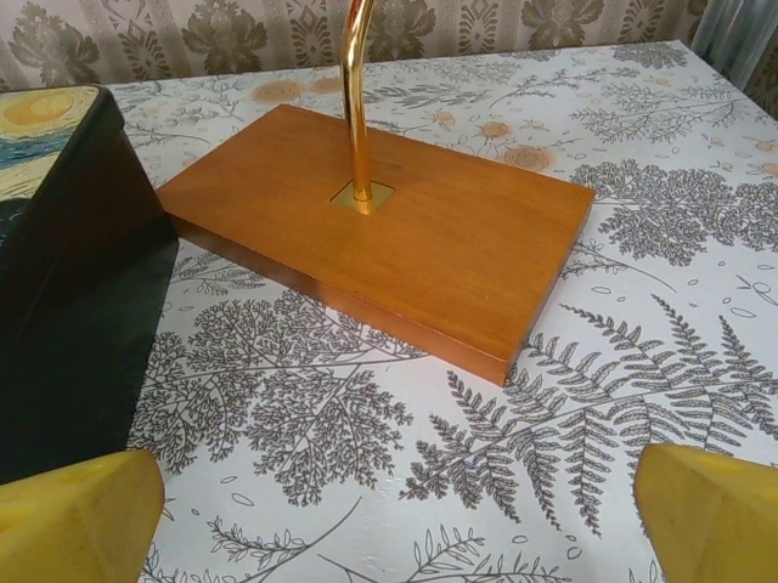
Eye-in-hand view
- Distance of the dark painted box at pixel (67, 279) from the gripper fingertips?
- 13.1 centimeters
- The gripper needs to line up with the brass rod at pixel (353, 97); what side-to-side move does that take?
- Left 1.7 centimeters
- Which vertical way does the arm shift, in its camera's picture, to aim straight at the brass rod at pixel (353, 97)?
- Up
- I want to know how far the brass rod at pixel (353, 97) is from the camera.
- 20.4 centimeters
